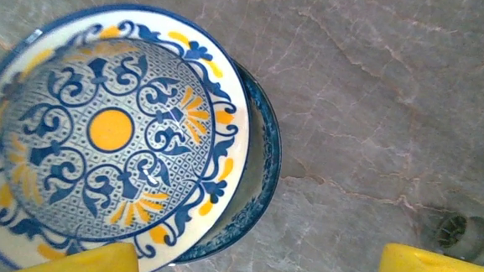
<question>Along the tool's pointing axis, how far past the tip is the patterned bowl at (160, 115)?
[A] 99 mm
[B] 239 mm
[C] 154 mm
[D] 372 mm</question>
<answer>[A]</answer>
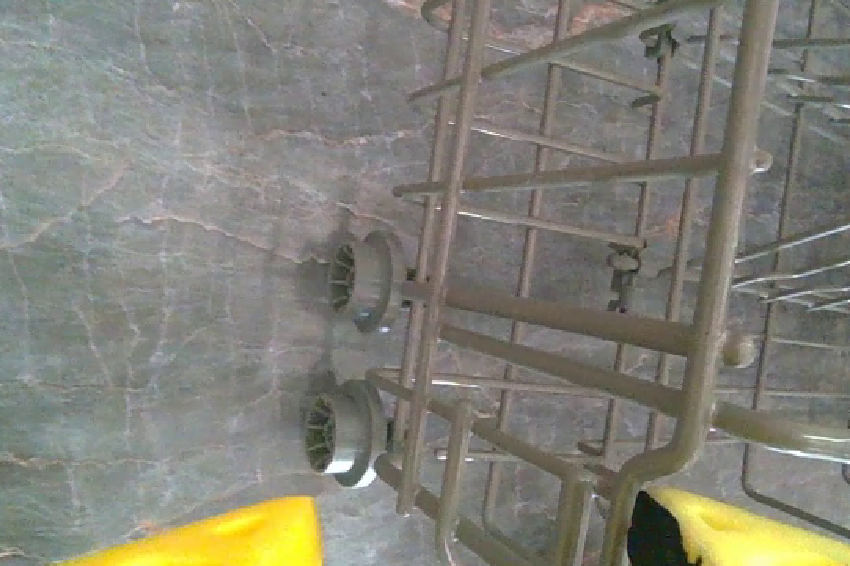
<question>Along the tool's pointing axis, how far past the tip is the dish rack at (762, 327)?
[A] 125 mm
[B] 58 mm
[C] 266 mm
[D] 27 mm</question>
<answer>[C]</answer>
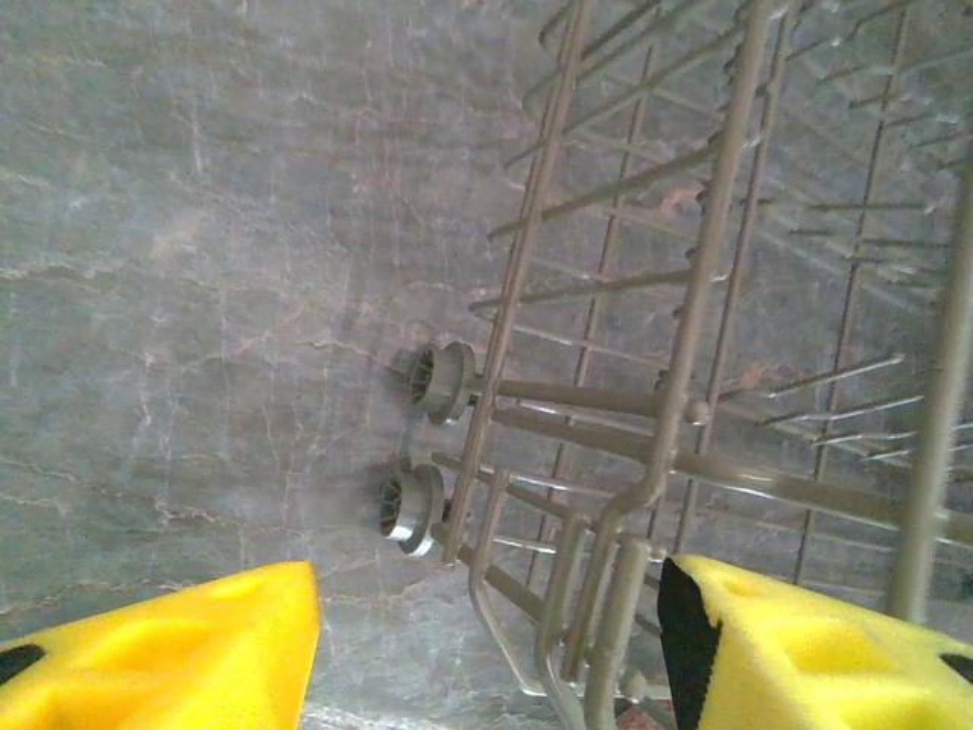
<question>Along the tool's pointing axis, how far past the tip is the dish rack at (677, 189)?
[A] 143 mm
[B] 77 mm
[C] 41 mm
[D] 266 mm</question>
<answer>[D]</answer>
